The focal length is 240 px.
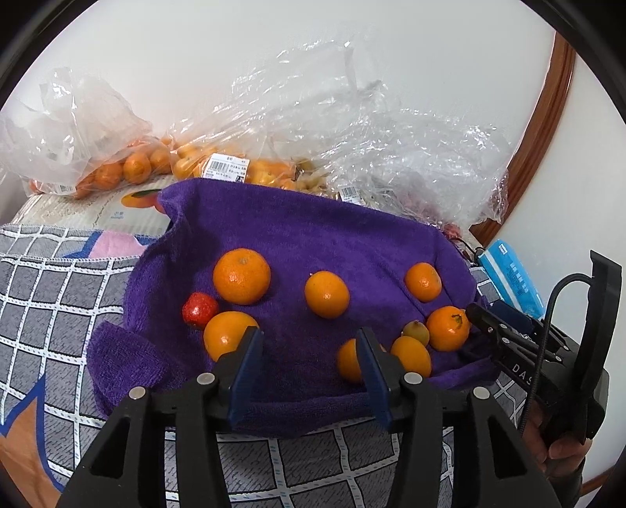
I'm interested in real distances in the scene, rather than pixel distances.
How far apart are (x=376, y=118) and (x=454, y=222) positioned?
0.823ft

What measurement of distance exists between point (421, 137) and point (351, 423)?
308 mm

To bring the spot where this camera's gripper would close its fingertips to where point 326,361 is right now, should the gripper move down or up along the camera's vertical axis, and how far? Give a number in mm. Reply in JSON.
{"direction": "down", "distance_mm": 28}

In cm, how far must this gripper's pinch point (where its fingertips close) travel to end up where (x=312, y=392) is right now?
4.4

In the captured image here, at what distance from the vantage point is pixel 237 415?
0.224 feet

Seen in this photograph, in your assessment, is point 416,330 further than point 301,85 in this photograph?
No

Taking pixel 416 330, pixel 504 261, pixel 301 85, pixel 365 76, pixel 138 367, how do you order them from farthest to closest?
pixel 504 261
pixel 365 76
pixel 301 85
pixel 416 330
pixel 138 367

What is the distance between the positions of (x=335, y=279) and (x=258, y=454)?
132 mm

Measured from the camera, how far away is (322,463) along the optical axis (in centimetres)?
11.1

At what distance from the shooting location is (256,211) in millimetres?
229

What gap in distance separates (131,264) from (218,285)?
81mm

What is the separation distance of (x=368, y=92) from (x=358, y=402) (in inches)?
15.23

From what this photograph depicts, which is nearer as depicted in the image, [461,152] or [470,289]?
[461,152]

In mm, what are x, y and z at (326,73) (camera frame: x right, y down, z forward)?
(21, -234, 212)

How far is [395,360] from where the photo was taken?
0.084 metres

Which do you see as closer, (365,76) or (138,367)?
(138,367)

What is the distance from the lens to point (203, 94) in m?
0.247

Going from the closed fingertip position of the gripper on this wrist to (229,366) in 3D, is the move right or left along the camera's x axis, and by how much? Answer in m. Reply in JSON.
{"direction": "left", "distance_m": 0.029}

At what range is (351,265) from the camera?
241 mm

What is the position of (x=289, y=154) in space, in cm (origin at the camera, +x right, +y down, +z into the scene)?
(-2.4, -14.9, 28.3)

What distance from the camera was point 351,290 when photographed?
0.708ft

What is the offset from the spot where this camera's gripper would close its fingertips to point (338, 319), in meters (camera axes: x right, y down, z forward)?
(0.024, 0.004, 0.059)

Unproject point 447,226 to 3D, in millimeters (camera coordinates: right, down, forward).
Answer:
(240, -77, 363)

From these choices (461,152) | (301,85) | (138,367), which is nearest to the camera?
(138,367)

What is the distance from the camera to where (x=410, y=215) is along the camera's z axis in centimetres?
32.0

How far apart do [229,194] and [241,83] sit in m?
0.146

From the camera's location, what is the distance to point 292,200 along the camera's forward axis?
24.0 centimetres
